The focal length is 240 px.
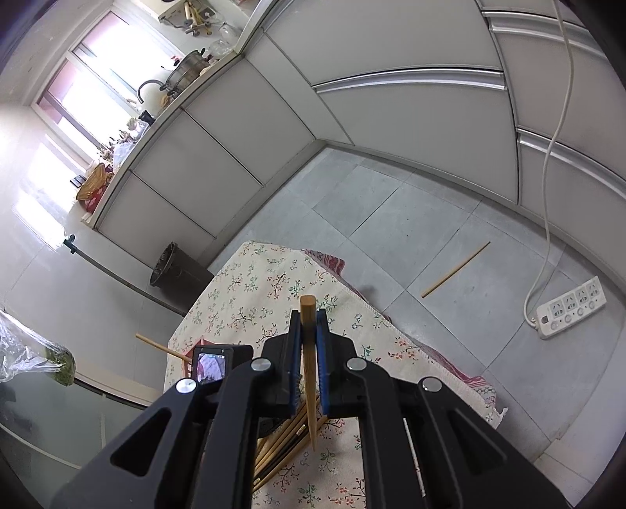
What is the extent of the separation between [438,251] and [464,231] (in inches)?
3.77

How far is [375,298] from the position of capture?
2.081ft

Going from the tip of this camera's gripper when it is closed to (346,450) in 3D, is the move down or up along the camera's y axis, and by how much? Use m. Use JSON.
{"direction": "down", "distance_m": 0.204}

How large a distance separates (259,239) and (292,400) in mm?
1152

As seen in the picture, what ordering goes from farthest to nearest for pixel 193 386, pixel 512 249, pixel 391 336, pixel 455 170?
1. pixel 455 170
2. pixel 512 249
3. pixel 391 336
4. pixel 193 386

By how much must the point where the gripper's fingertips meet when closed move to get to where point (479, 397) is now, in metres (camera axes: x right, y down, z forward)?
(0.190, 0.119, 0.057)

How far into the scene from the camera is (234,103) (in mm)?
976

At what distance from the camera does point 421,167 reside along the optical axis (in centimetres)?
68.7

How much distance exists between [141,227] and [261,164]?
0.748 meters

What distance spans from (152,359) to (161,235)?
27.08 inches

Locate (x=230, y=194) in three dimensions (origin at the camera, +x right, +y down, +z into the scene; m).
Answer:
(-0.425, -0.350, 1.227)

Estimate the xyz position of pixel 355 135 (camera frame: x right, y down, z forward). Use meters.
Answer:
(0.189, -0.496, 0.865)

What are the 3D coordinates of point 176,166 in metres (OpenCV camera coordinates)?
(-0.665, -0.468, 1.019)

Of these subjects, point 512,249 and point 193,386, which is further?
point 512,249

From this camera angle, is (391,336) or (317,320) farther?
(391,336)

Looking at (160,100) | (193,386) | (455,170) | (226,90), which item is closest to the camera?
(193,386)

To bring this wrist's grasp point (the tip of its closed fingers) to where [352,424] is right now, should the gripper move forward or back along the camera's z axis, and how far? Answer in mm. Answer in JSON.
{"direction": "forward", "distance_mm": 120}

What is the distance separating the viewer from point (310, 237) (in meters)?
0.946

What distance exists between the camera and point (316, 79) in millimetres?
680

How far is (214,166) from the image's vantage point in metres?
1.112

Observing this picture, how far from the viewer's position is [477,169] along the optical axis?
1.495ft

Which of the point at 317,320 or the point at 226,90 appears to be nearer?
the point at 317,320

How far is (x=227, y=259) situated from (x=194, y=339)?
773 mm

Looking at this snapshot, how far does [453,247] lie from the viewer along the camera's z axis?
559 millimetres

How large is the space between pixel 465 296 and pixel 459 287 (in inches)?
1.06

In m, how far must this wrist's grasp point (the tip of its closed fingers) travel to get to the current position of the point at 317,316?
0.015

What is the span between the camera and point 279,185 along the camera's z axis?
1326mm
